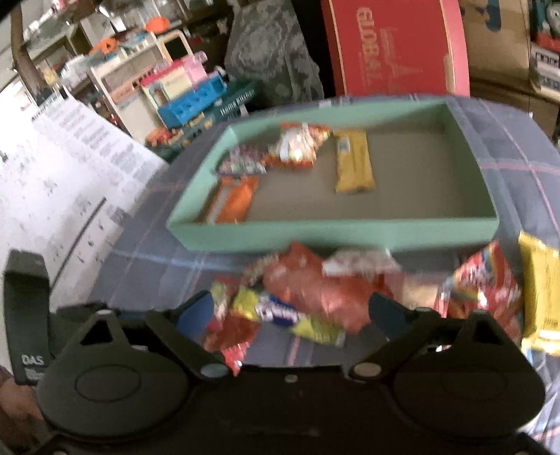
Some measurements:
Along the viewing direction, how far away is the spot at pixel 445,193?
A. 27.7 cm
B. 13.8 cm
A.
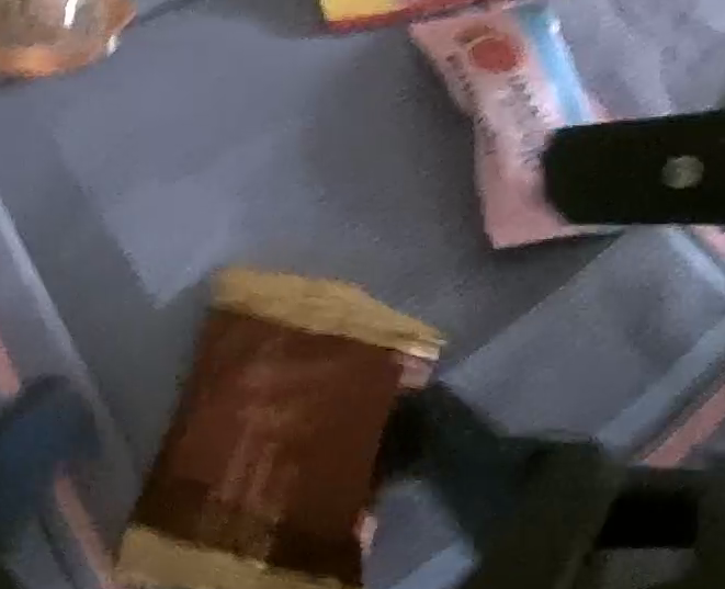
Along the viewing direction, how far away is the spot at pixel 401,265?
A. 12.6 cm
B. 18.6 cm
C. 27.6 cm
B.
